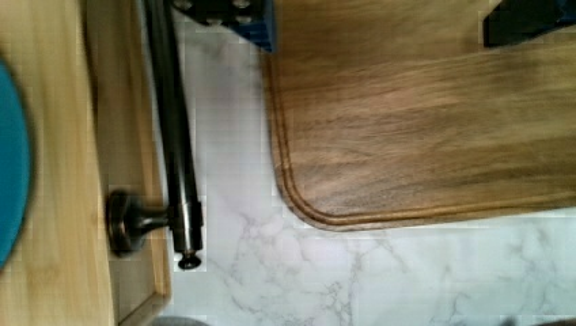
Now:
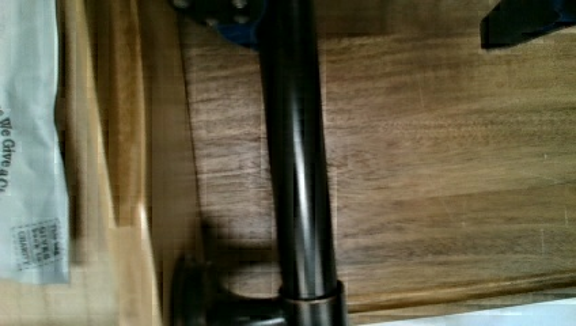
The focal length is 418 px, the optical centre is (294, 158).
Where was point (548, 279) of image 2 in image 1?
out of view
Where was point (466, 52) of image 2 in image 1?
[535, 58]
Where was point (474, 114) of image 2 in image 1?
[543, 93]
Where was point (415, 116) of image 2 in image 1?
[508, 95]
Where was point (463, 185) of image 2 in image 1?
[540, 134]
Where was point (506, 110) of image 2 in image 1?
[561, 90]
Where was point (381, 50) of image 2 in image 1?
[485, 59]
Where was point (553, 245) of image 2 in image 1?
out of view
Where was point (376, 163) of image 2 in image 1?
[487, 123]
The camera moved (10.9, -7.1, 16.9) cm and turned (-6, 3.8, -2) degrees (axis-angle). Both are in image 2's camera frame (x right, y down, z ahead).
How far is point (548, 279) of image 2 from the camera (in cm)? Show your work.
In image 1: out of view, so can't triangulate
Depth by eye ≈ 23.7 cm
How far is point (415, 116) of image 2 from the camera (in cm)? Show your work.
In image 1: (508, 95)
Lens distortion: small
Corrected for the turn = (508, 95) rotated by (6, -3.8, 2) degrees = (481, 59)
Parallax in x = 481 - 415 = 66 px
Pixels from centre = 481 - 294 = 187 px
Depth = (focal length * move right - pixels from centre * move ahead) / parallax = (418 * 10.9 - 187 * 16.9) / 66 = (4556.2 - 3160.3) / 66 = 1395.9 / 66 = 21.2 cm
